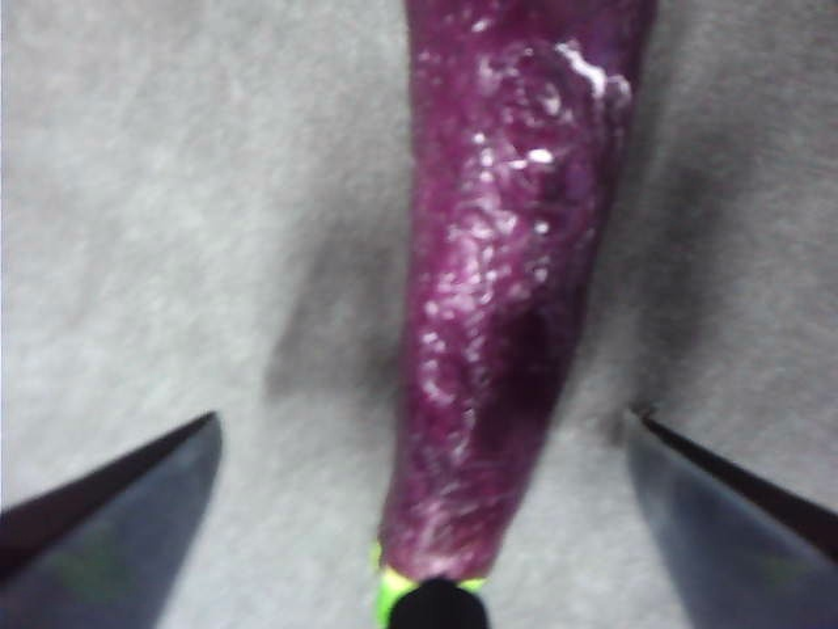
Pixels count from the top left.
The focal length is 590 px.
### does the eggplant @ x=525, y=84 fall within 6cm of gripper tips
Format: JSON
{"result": false}

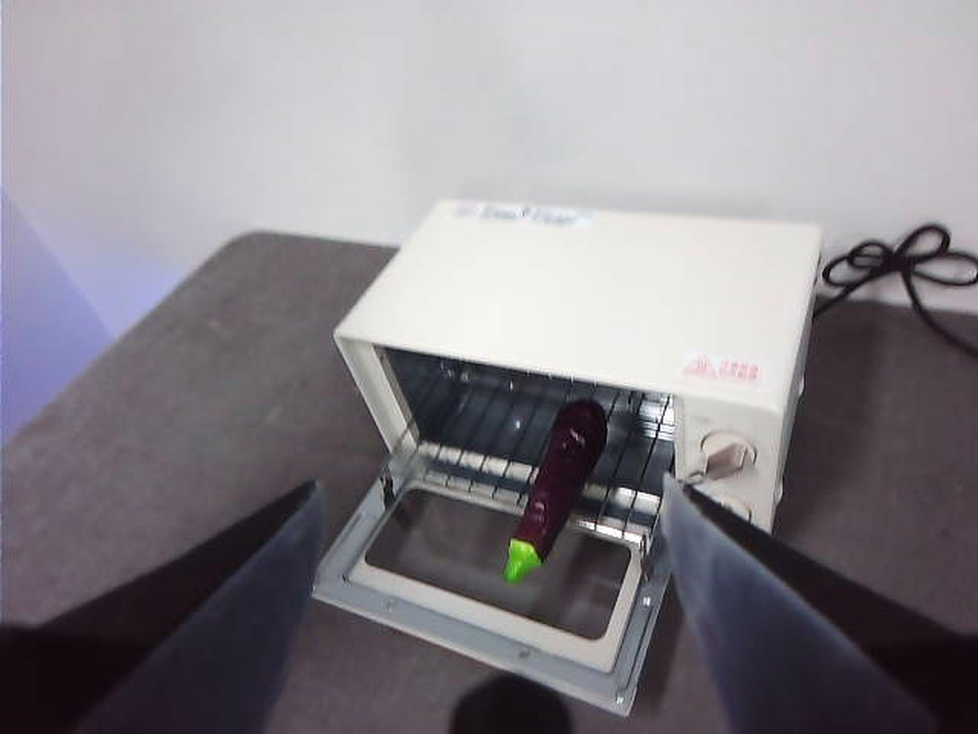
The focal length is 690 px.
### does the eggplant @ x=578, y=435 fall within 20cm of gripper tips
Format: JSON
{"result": false}

